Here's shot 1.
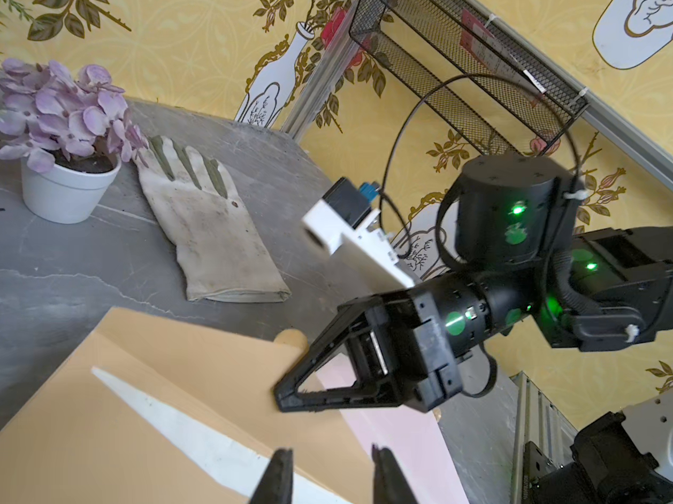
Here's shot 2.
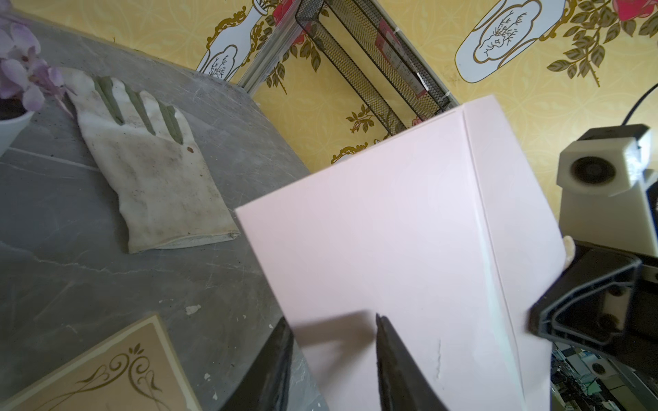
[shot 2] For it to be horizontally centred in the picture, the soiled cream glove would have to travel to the right.
